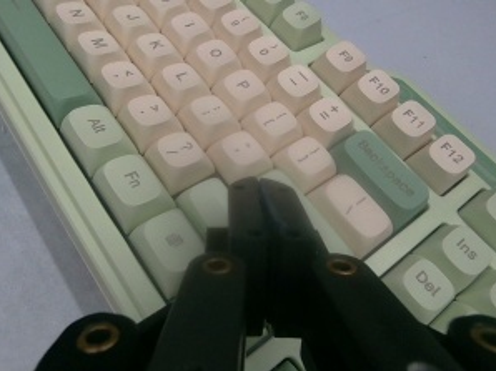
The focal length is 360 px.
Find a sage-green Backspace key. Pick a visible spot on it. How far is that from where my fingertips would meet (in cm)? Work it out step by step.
Where the fingertips would meet: pixel (257, 220), depth ~ 11.2 cm
Sage-green Backspace key: pixel (380, 177), depth ~ 12.4 cm
Forward = object depth - fingertip depth = 12.4 - 11.2 = 1.2 cm
Right of the fingertips ~ 4.3 cm
Down from the fingertips ~ -1.4 cm
Distance = sqrt(forward**2 + right**2 + down**2) = sqrt(1.2**2 + 4.3**2 + (-1.4)**2) = 4.7 cm
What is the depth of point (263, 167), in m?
0.12
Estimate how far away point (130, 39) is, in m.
0.14
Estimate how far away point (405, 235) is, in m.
0.12
